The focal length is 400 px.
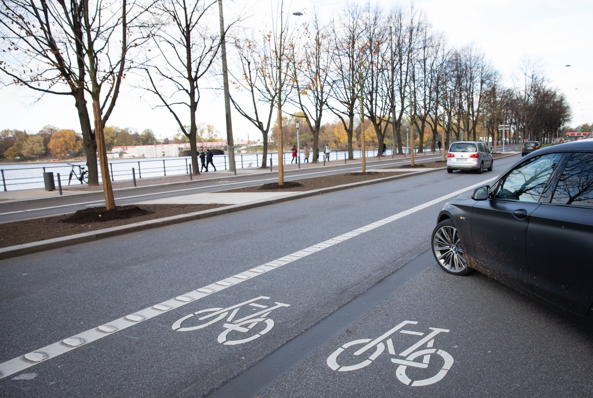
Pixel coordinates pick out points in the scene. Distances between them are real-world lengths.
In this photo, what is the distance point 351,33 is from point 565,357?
38.3 m

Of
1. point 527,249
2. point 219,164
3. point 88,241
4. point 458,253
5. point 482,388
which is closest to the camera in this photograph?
point 482,388

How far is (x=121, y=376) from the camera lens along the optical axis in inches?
114

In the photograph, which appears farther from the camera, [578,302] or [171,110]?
[171,110]

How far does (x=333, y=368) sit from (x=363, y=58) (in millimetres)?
37708

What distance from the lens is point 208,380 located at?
2.80m

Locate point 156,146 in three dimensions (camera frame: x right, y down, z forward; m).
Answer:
(-22.62, -8.56, 64.69)

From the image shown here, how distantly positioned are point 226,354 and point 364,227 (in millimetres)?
5244

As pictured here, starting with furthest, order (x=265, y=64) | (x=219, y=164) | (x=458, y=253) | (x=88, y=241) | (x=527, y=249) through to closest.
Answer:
(x=219, y=164) > (x=265, y=64) > (x=88, y=241) > (x=458, y=253) > (x=527, y=249)

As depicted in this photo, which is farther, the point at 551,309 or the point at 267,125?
the point at 267,125

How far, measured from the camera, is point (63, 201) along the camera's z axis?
1678cm

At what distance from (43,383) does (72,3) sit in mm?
12708

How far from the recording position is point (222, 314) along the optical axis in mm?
3895

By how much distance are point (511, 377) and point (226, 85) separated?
2682 centimetres

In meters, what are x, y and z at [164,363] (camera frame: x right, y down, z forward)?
(-1.00, 1.25, 3.04)

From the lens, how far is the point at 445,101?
50.7 m

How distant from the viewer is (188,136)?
27.3m

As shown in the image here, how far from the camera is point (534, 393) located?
2541 millimetres

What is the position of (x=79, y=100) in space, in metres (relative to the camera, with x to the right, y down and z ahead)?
(-10.80, -4.93, 19.98)

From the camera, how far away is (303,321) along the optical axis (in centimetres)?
371

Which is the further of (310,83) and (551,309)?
(310,83)

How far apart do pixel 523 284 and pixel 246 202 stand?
9.09m

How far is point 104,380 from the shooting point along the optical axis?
2.85m
